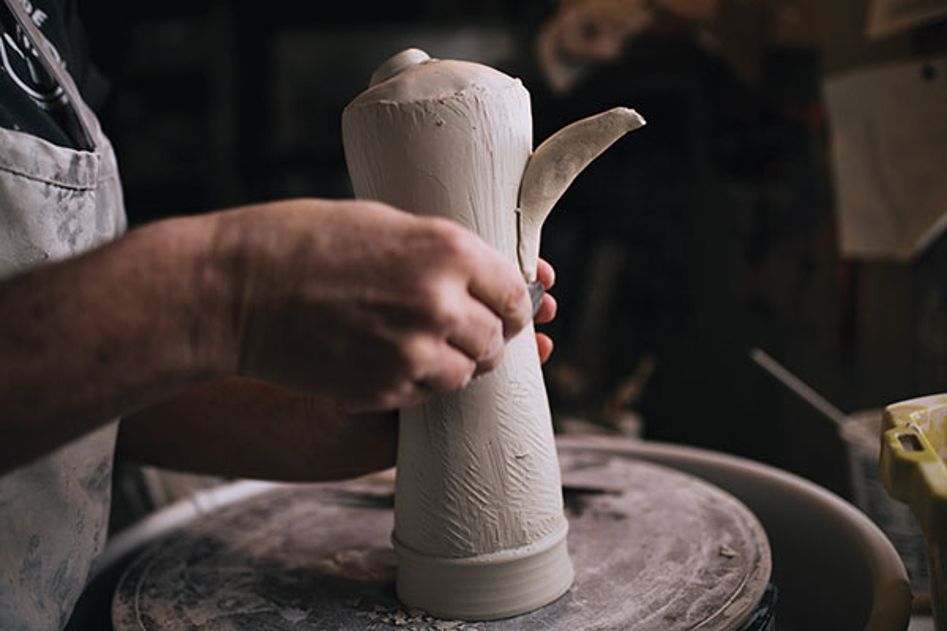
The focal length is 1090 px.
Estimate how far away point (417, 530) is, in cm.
48.6
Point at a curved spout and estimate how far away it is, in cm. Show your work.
Location: (562, 172)
Edges: (520, 268), (613, 108)
Span in pixels = sqrt((613 - 520)**2 + (268 - 108)**2) = 185 px
Actual span ~ 8.1 cm
Depth = focal length * actual span / span in pixels = 1090 * 8.1 / 185 = 47.7 cm
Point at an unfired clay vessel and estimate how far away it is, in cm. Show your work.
Location: (504, 414)
Edges: (461, 63), (490, 617)
Span in pixels = sqrt((490 - 461)**2 + (617 - 63)**2) = 555 px
Actual span ~ 24.2 cm
Depth = focal length * actual span / span in pixels = 1090 * 24.2 / 555 = 47.5 cm
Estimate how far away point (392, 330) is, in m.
0.399
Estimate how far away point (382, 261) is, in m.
0.399
